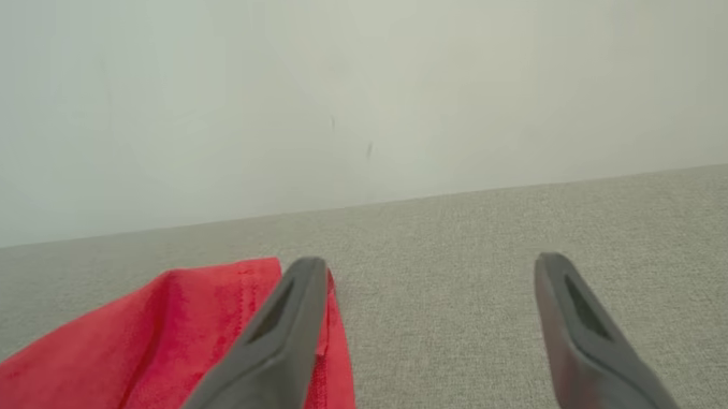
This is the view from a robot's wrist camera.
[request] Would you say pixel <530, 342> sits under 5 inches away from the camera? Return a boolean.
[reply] False
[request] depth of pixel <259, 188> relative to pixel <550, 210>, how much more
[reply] Roughly 10.8 inches.
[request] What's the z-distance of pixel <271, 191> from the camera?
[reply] Its depth is about 25.4 inches.
